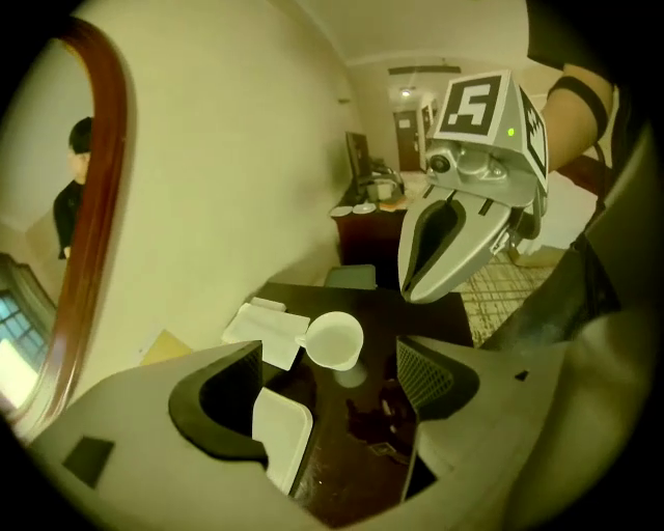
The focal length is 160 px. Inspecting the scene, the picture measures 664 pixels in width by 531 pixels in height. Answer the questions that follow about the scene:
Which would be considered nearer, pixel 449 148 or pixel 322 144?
pixel 449 148

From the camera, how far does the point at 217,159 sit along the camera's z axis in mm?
318

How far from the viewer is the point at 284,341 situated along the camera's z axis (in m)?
0.297

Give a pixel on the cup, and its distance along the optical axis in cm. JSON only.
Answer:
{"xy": [334, 341], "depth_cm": 21.6}

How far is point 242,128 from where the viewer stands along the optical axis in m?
0.365

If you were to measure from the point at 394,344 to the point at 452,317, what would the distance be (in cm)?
13.8

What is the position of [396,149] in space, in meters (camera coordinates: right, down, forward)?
(1.300, -2.191, 2.521)

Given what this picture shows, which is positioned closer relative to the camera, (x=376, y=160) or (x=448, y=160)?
(x=448, y=160)

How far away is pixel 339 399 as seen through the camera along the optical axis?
20.9 cm

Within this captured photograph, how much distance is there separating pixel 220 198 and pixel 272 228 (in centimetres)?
21.1

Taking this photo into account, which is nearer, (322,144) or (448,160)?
(448,160)

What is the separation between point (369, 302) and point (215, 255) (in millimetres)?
397

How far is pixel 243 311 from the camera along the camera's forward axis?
38.3cm

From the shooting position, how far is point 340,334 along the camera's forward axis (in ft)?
0.732

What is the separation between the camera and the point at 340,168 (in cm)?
123.4

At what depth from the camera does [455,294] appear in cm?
30.2

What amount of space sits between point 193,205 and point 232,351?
0.375 meters

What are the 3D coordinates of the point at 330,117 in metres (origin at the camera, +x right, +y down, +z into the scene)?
(0.004, -1.195, 1.016)
